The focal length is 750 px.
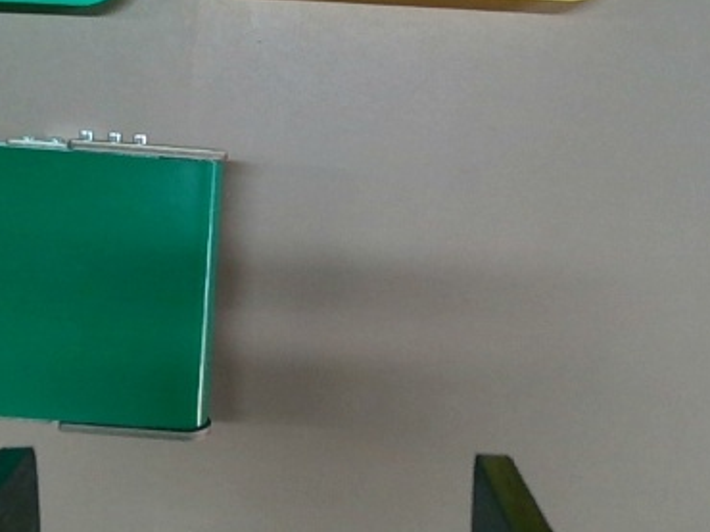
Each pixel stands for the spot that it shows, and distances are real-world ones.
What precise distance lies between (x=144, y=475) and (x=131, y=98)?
24.3 cm

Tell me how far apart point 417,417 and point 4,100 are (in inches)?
12.89

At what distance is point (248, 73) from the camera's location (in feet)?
1.450

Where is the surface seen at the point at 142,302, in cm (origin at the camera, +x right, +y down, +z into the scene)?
(-11.5, 1.9, 39.9)

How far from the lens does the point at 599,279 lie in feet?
1.581

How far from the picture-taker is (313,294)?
0.472 m

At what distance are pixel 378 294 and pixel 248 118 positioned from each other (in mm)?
137

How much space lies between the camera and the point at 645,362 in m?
0.495

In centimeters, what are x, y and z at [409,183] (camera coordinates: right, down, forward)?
(3.3, -5.2, 46.2)

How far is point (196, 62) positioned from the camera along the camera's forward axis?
0.438 m

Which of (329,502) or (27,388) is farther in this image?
(329,502)

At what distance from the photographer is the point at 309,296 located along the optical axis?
472 millimetres

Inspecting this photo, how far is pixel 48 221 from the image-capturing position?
1.260 ft

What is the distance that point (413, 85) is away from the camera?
0.450 metres

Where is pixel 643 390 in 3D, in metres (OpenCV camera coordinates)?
(0.186, 0.080, 0.499)

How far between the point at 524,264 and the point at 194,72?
23.8 cm

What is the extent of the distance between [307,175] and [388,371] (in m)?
0.136

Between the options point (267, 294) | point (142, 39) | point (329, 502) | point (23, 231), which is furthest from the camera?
point (329, 502)

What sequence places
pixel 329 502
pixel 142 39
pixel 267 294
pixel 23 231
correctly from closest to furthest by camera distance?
pixel 23 231 < pixel 142 39 < pixel 267 294 < pixel 329 502

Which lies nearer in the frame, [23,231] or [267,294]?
[23,231]

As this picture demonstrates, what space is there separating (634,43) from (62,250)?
0.357 metres

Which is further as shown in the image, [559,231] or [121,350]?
[559,231]

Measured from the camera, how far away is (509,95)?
454mm
